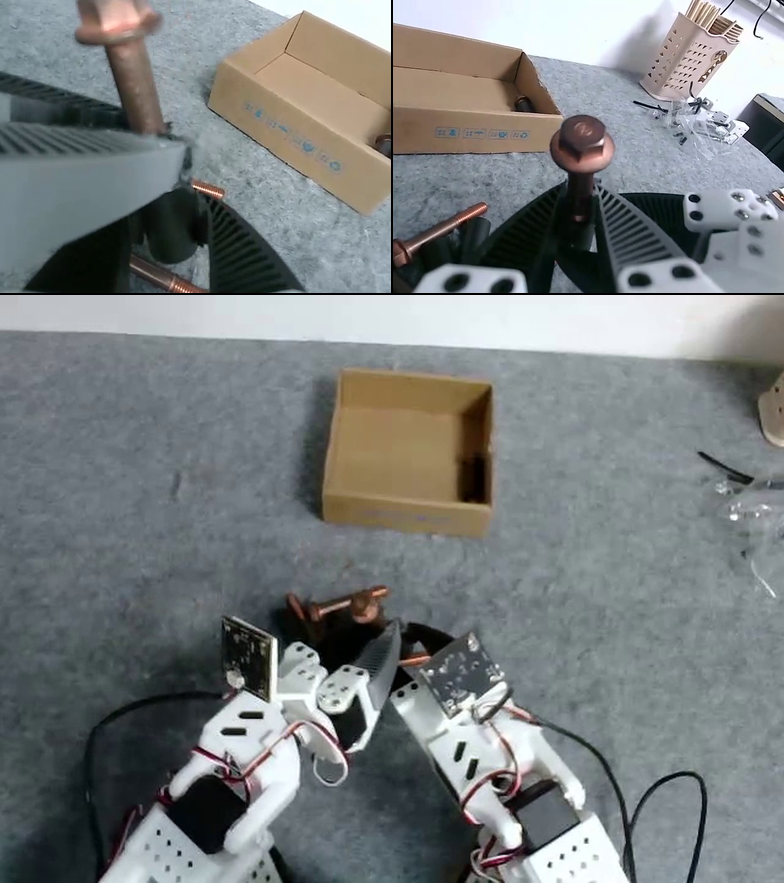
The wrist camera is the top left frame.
- depth of the bolt at <121, 38>: 7 centimeters
- distance from the black sleeve at <170, 231> to the bolt at <121, 38>: 7 centimeters
- range the point at <261, 266> to the point at <320, 122>: 16 centimeters
- distance from camera to the black sleeve at <170, 231>: 11 centimeters
- estimated depth of the point at <231, 165>: 26 centimeters
- depth at the point at <304, 149>: 25 centimeters
- proximity winner the point at <133, 90> vs the point at <320, 122>: The point at <133, 90>
